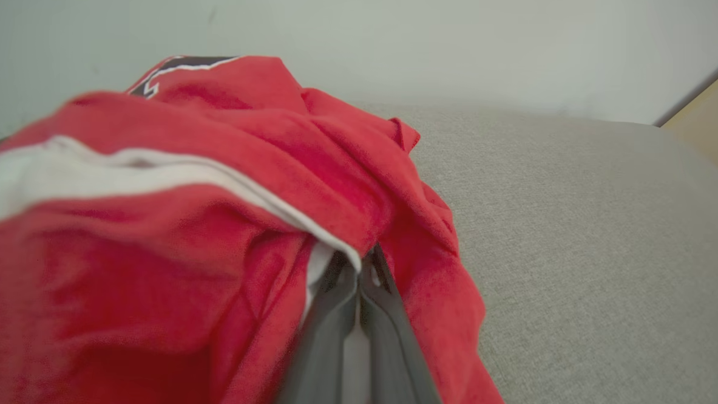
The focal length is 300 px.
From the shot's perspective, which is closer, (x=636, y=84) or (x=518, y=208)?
(x=518, y=208)

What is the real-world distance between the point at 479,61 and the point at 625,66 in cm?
33.9

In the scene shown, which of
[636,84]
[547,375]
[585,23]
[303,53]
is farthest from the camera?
[636,84]

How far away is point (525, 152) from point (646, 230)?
0.441 ft

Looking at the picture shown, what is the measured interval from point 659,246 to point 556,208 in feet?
0.375

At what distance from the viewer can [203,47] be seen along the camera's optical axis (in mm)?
329

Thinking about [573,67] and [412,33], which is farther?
[573,67]

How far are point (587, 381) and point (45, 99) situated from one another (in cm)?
54.0

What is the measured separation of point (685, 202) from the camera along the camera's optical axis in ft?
1.115

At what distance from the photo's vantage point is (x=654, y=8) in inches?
17.90

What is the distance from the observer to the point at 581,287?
193 mm

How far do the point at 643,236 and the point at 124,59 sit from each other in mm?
544

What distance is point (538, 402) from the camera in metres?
0.134

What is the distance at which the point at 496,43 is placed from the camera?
0.430m

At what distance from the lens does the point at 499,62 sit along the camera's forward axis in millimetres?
457

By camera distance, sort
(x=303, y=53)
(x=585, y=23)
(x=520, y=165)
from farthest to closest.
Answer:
(x=585, y=23), (x=303, y=53), (x=520, y=165)

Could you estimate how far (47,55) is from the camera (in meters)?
0.286

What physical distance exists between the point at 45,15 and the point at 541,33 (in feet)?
1.910

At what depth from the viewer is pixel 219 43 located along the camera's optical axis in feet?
1.084

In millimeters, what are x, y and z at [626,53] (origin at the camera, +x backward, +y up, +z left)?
(-518, 265, -474)

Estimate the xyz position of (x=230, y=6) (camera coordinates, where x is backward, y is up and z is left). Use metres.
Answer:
(-0.309, 0.196, 0.130)

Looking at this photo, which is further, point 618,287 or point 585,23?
point 585,23

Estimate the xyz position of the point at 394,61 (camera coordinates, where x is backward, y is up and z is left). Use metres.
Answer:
(-0.408, 0.186, -0.046)
